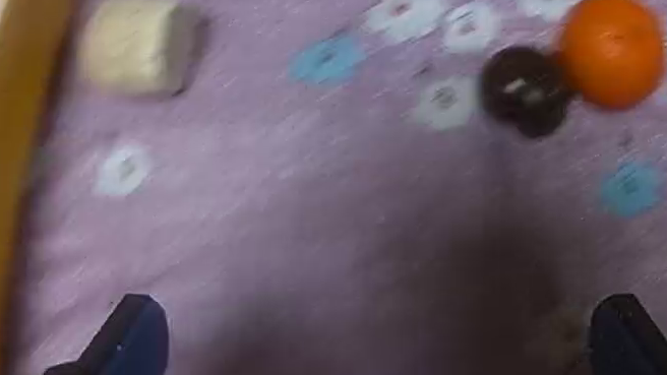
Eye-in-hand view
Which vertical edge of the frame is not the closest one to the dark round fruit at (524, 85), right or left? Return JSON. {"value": "left"}
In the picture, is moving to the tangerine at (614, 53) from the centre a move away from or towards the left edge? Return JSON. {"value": "away from"}
